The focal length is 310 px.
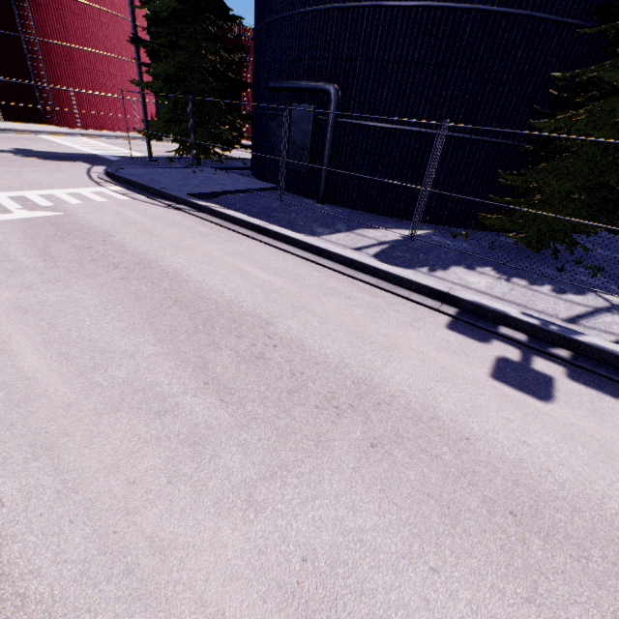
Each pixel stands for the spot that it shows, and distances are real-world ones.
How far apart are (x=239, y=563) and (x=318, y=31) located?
14189 millimetres

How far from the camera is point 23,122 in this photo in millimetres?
26453

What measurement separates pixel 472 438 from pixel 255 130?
1647 cm

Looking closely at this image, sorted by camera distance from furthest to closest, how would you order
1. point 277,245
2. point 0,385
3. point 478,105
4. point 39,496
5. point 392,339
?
point 478,105 → point 277,245 → point 392,339 → point 0,385 → point 39,496

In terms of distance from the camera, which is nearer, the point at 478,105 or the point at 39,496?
the point at 39,496

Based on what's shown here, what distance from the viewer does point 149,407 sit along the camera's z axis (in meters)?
3.22

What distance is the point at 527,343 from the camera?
513 cm

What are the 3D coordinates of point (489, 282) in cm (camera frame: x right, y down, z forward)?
(448, -66, 768)

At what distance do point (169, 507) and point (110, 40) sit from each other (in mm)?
39488

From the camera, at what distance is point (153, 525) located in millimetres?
2320

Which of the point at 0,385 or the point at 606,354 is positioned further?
the point at 606,354

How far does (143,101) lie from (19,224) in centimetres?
1232

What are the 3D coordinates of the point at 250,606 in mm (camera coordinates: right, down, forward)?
(-378, 1921, 1999)

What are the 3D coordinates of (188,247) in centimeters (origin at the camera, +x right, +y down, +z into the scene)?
(-281, -144, 717)

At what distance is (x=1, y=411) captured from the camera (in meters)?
2.98

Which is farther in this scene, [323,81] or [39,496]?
[323,81]

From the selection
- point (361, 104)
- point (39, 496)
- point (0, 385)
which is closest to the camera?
point (39, 496)

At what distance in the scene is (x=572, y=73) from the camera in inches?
340

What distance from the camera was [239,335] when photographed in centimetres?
449

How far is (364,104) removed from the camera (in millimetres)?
10664

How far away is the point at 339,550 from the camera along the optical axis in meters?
2.33

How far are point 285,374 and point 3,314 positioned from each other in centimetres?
399

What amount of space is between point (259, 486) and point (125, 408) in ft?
5.36
